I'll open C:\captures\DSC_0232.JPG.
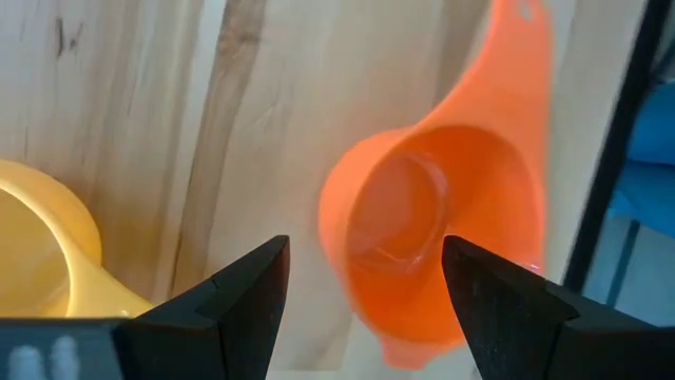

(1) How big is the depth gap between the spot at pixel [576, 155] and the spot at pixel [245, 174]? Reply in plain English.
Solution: The offset in depth of the spot at pixel [576, 155] relative to the spot at pixel [245, 174] is 5.7 cm.
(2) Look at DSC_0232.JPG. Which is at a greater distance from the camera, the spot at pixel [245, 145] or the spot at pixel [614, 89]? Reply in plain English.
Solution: Comparing the spot at pixel [245, 145] with the spot at pixel [614, 89], the object at greater depth is the spot at pixel [614, 89].
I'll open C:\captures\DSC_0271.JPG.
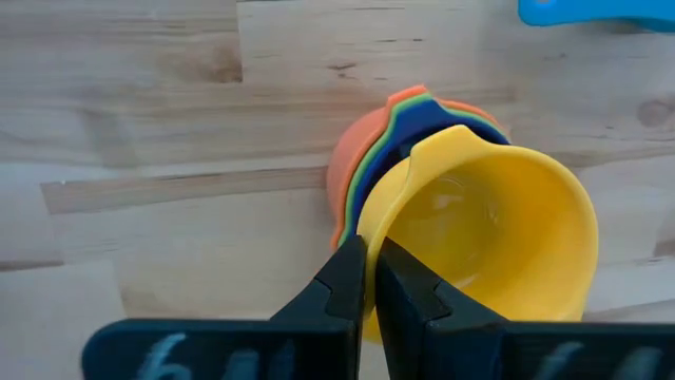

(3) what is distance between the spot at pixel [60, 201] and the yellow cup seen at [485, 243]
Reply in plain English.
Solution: Going straight from the spot at pixel [60, 201] to the yellow cup seen at [485, 243] covers 19.6 cm.
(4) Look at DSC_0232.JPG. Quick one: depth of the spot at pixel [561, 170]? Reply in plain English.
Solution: The z-distance from the camera to the spot at pixel [561, 170] is 20.3 cm.
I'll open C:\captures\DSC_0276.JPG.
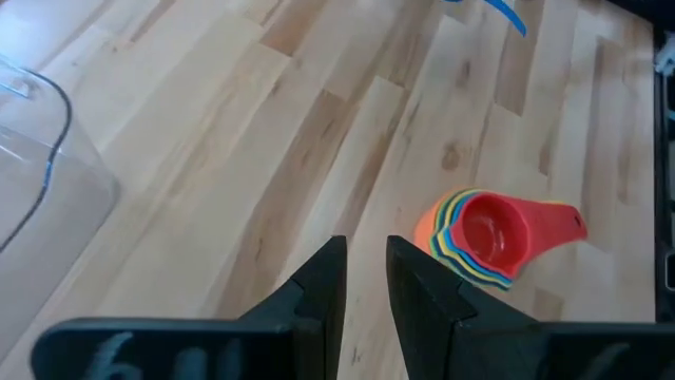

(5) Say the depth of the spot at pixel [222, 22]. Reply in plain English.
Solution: The spot at pixel [222, 22] has a depth from the camera of 35.7 cm.
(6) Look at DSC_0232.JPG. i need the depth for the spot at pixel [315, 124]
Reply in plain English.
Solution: The estimated depth of the spot at pixel [315, 124] from the camera is 15.3 cm.
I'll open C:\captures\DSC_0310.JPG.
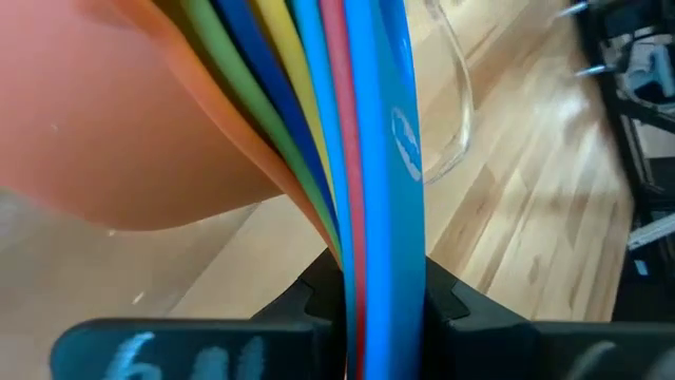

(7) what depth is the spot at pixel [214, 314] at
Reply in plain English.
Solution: From where the picture was taken, the spot at pixel [214, 314] is about 16.8 cm away.
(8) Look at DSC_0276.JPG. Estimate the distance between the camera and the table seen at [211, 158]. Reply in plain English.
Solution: From where the picture was taken, the table seen at [211, 158] is about 30.2 cm away.
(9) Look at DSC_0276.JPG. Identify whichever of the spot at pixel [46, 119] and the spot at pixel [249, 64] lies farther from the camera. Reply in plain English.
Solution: Of the spot at pixel [46, 119] and the spot at pixel [249, 64], the one farther from the camera is the spot at pixel [249, 64].
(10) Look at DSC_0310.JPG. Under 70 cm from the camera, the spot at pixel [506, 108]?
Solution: Yes.
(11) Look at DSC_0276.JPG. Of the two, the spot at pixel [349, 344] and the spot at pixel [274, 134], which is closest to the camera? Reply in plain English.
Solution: For the spot at pixel [349, 344] versus the spot at pixel [274, 134], closer to the camera is the spot at pixel [349, 344].
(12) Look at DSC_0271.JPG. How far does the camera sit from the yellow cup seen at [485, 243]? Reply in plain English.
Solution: The distance between the lens and the yellow cup seen at [485, 243] is 13.5 cm.
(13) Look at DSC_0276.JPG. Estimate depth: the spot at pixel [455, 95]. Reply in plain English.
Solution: From where the picture was taken, the spot at pixel [455, 95] is about 39.1 cm away.
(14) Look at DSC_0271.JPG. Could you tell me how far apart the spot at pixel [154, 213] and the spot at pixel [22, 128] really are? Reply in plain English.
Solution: The 3D distance between the spot at pixel [154, 213] and the spot at pixel [22, 128] comes to 6.6 cm.
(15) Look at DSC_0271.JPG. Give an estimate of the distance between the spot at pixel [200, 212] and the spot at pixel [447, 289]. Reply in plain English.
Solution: The direct distance between the spot at pixel [200, 212] and the spot at pixel [447, 289] works out to 14.7 cm.
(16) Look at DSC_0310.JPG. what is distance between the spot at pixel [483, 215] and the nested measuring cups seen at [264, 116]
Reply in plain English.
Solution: Between the spot at pixel [483, 215] and the nested measuring cups seen at [264, 116], the distance is 29.7 cm.
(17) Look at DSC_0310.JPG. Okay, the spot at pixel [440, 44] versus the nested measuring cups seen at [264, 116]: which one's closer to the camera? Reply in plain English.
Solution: Comparing the spot at pixel [440, 44] with the nested measuring cups seen at [264, 116], the nearer to the camera is the nested measuring cups seen at [264, 116].
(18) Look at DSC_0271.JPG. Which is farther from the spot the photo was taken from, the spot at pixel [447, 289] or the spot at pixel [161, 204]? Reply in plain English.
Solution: In terms of distance to the camera, between the spot at pixel [447, 289] and the spot at pixel [161, 204] the larger belongs to the spot at pixel [161, 204].
